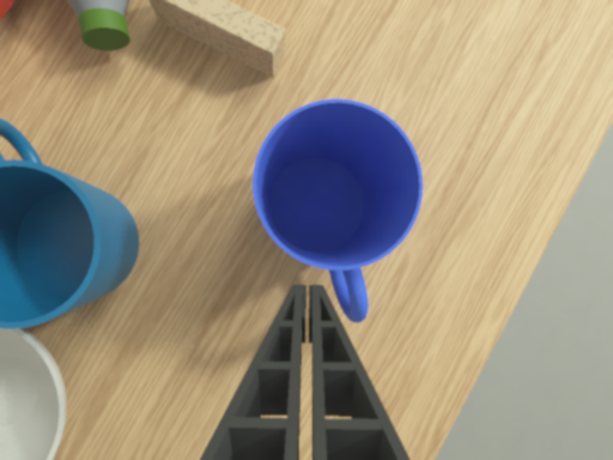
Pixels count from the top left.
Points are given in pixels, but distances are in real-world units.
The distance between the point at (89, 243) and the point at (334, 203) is 0.179m.
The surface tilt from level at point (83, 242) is 0°.
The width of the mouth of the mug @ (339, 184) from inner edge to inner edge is 0.081m.
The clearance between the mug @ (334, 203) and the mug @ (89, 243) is 0.087m.
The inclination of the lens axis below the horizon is 85°.
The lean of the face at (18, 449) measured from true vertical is 48°.
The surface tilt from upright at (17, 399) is 90°.
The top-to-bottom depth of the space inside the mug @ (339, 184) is 0.106m.
